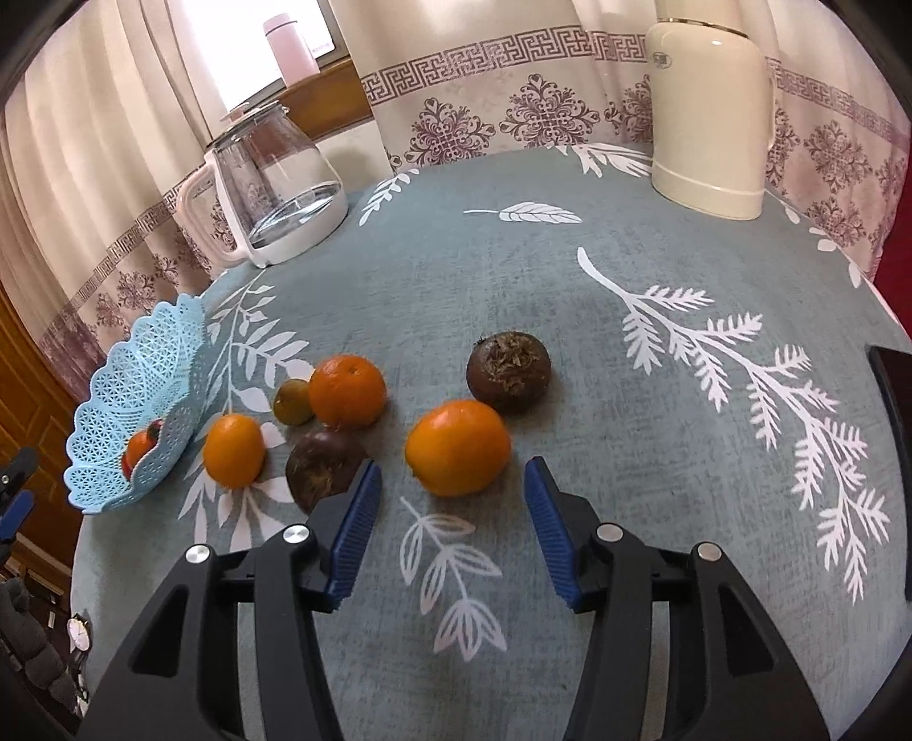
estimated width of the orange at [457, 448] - 4.0 cm
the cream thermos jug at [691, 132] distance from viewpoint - 19.1 cm
